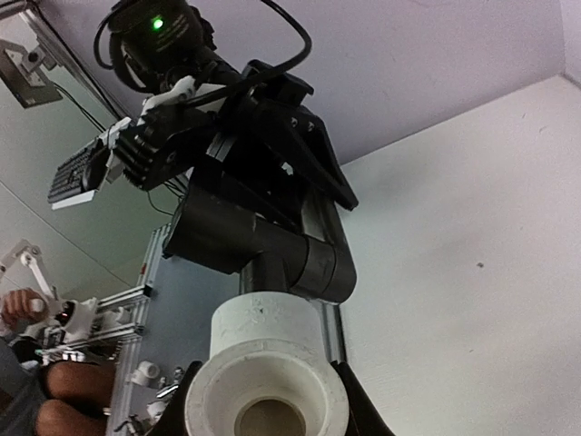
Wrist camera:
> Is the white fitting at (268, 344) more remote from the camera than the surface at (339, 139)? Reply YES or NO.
NO
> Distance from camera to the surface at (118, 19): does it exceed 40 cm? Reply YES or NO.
NO
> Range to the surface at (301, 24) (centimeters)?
Around 52.0 cm.
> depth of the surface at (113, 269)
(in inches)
Roughly 66.4 in from the viewpoint.
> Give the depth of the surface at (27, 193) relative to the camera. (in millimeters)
1241 mm from the camera.
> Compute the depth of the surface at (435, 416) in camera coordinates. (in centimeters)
Maybe 31.6 cm.
